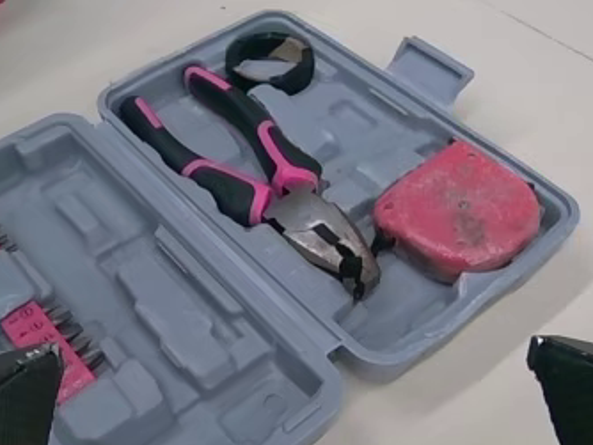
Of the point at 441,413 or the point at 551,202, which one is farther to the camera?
the point at 551,202

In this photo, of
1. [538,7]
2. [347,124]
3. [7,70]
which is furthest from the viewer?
[538,7]

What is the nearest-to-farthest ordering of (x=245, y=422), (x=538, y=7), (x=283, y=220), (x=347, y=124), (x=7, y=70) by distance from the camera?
1. (x=245, y=422)
2. (x=283, y=220)
3. (x=347, y=124)
4. (x=7, y=70)
5. (x=538, y=7)

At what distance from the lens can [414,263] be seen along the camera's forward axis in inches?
11.22

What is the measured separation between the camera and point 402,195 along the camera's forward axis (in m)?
0.30

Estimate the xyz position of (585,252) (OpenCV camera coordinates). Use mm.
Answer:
(122, 14, 308)

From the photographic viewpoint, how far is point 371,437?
0.803 feet

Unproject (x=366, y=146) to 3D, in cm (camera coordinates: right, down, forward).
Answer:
(3.1, -3.4, 32.8)

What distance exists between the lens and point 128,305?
0.27 metres

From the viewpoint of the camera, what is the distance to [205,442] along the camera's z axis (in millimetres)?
228

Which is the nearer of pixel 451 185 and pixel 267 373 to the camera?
pixel 267 373

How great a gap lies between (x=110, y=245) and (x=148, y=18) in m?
0.20

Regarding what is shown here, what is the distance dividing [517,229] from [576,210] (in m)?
0.03

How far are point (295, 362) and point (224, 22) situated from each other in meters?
0.25

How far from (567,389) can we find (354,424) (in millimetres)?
162

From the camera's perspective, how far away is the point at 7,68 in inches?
15.32

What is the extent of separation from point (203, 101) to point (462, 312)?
0.17 meters

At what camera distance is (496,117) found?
0.37 m

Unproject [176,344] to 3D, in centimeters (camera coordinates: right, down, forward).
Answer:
(-4.4, 4.5, 25.0)

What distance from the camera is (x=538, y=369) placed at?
102mm

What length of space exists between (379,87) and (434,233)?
0.319ft

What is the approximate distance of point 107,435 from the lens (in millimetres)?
224

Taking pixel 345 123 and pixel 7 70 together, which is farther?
pixel 7 70
